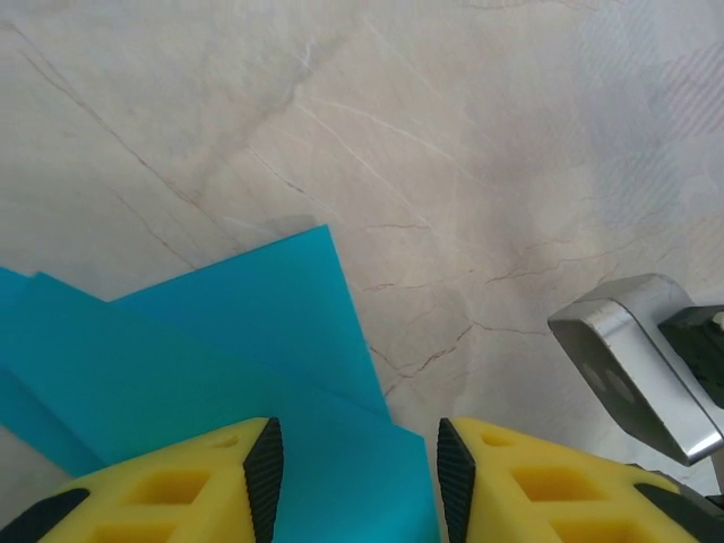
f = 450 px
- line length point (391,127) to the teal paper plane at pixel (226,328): 8 cm
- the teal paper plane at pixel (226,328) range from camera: 9 cm
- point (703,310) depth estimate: 10 cm
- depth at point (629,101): 24 cm
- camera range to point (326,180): 12 cm
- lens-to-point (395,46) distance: 13 cm
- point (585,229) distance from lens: 20 cm
